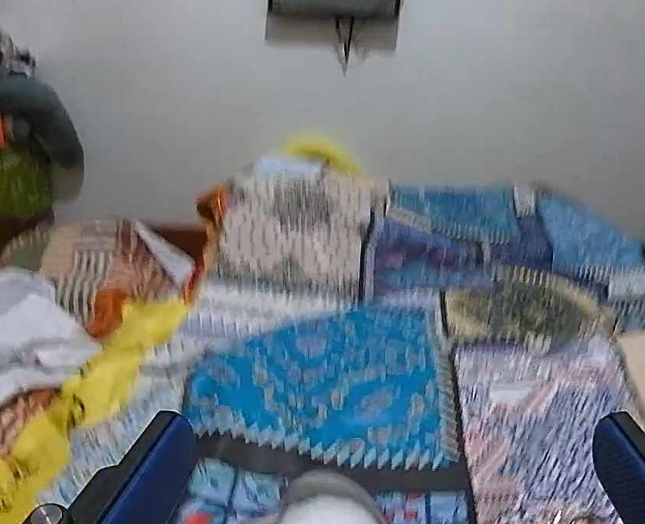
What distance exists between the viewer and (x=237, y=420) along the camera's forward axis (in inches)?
13.45

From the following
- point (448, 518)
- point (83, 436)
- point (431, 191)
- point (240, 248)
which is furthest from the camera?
point (431, 191)

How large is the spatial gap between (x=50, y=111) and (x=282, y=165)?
1048 mm

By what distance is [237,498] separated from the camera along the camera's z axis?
290 mm

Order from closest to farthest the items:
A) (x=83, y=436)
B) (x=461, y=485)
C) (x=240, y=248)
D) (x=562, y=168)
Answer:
(x=461, y=485)
(x=83, y=436)
(x=240, y=248)
(x=562, y=168)

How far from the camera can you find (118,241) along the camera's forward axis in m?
1.025

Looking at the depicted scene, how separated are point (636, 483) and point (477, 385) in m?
0.334

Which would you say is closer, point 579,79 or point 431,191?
point 431,191

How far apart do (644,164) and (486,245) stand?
47.55 inches

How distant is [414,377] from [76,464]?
301 mm

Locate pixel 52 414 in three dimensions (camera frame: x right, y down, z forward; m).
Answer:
(-0.341, 0.180, 0.499)

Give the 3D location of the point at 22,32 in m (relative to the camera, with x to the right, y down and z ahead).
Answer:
(-1.180, -0.865, 1.393)

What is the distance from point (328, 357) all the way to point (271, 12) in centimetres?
131.0

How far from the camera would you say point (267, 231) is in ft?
2.323

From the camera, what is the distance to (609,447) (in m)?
0.090

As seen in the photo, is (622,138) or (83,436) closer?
(83,436)

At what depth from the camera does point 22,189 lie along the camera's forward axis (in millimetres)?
1394

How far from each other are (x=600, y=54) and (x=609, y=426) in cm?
170.4

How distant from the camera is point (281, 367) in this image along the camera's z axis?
403 mm

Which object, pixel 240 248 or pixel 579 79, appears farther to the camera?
pixel 579 79

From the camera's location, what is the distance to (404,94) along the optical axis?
1.470m

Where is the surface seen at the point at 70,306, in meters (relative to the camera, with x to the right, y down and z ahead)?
(-0.522, 0.085, 0.879)

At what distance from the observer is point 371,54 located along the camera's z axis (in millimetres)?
1421
